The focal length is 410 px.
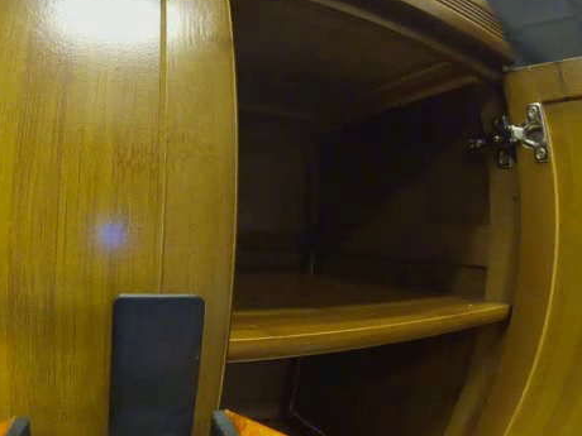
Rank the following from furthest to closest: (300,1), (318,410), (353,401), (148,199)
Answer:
(318,410) → (353,401) → (300,1) → (148,199)

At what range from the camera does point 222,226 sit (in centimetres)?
17.5

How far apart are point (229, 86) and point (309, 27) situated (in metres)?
0.127

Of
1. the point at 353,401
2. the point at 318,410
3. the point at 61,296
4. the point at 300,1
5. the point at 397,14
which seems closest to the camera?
the point at 61,296

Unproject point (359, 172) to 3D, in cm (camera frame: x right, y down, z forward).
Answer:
(9.3, -6.5, 52.5)

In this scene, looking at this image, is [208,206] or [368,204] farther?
[368,204]

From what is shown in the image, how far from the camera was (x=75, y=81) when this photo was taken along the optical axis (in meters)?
0.142

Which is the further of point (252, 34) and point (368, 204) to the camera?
point (368, 204)

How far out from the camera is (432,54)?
11.80 inches

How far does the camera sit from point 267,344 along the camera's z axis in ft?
0.638

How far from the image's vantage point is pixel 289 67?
13.89 inches

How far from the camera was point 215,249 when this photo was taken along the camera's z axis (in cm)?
17.3

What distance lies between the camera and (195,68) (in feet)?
0.561

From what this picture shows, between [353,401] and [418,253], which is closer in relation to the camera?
[418,253]

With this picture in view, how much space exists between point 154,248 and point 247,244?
1.310 ft

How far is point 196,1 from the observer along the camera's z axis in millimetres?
172

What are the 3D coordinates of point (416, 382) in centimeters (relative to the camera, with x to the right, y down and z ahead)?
(15.8, 19.2, 40.6)

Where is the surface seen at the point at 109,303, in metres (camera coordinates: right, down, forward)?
(-0.072, 0.040, 0.148)

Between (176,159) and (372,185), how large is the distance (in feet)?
1.228

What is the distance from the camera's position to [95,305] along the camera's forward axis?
14.4cm

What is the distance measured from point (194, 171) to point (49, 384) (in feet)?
0.400

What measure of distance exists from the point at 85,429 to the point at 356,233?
1.427 feet

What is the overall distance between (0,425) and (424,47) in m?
0.372
